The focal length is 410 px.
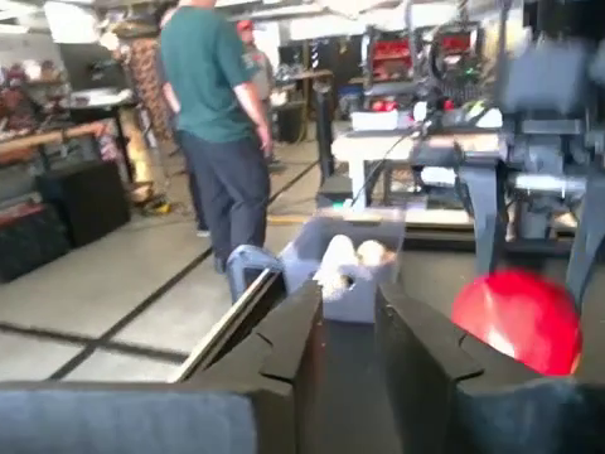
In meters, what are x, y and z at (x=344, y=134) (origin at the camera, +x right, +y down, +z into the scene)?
(0.187, -0.405, 1.787)

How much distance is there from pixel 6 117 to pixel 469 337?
430.7cm

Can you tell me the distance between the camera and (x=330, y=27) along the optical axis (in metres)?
5.22

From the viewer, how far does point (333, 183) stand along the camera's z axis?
241.5 cm

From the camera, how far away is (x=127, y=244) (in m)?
3.20

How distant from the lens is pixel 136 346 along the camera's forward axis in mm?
1926

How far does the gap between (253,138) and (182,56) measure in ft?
1.33

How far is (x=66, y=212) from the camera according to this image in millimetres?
3123

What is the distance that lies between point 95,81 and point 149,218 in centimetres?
139.9

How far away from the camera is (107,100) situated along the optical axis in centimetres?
385.2

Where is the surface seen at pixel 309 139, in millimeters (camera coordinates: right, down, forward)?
(109, -1295, 6067)

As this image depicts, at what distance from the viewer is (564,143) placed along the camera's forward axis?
0.779ft

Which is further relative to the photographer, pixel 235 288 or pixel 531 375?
pixel 235 288

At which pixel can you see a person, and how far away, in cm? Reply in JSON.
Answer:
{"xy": [212, 114], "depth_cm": 162.4}

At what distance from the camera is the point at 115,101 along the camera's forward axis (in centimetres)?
390.8

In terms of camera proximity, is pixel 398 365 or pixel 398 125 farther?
pixel 398 125

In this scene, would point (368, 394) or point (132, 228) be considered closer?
point (368, 394)

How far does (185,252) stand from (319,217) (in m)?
2.45
